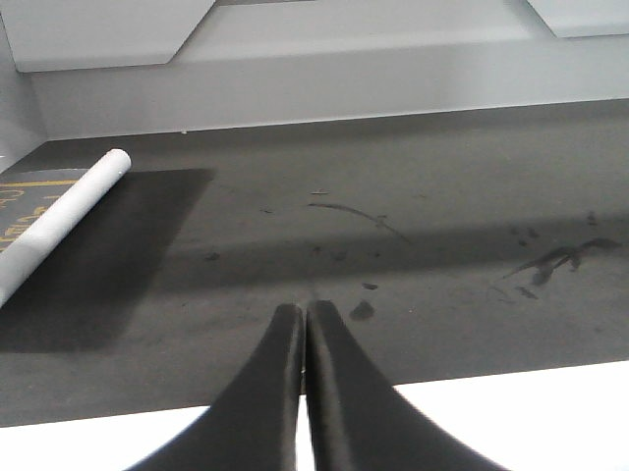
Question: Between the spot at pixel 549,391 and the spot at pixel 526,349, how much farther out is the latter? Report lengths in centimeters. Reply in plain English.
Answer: About 6.1 centimetres.

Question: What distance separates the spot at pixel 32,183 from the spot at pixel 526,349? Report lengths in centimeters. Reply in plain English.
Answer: About 68.4 centimetres.

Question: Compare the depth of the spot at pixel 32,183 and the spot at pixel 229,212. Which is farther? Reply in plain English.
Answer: The more distant is the spot at pixel 32,183.

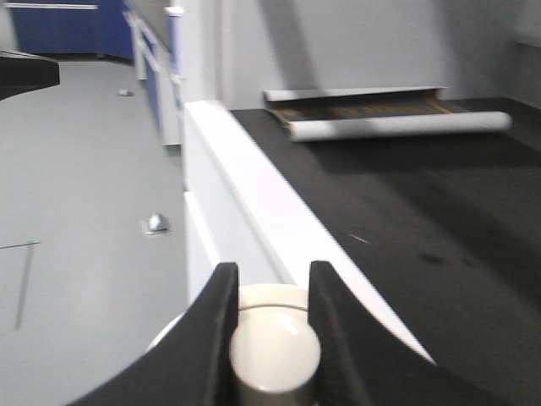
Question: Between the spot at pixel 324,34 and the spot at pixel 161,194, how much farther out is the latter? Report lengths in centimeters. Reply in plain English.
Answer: About 136.7 centimetres.

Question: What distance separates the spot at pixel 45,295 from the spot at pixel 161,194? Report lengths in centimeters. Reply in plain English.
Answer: About 80.1 centimetres.

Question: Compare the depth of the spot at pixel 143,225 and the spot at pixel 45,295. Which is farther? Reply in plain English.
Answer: The more distant is the spot at pixel 143,225.

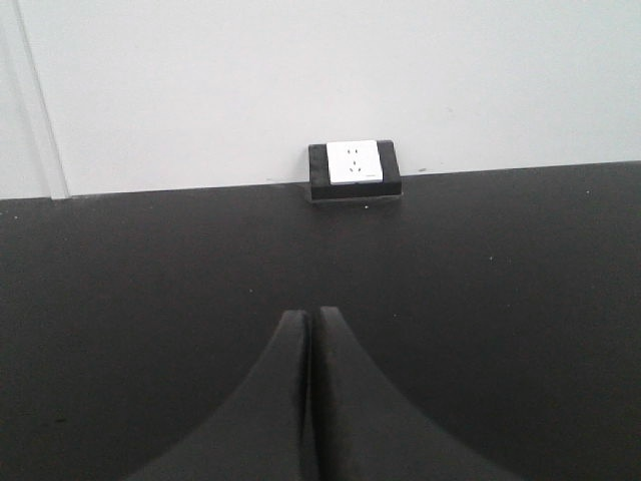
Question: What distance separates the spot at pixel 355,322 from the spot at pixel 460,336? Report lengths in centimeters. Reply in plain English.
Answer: About 10.3 centimetres.

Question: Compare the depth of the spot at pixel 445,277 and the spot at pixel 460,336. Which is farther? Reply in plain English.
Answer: The more distant is the spot at pixel 445,277.

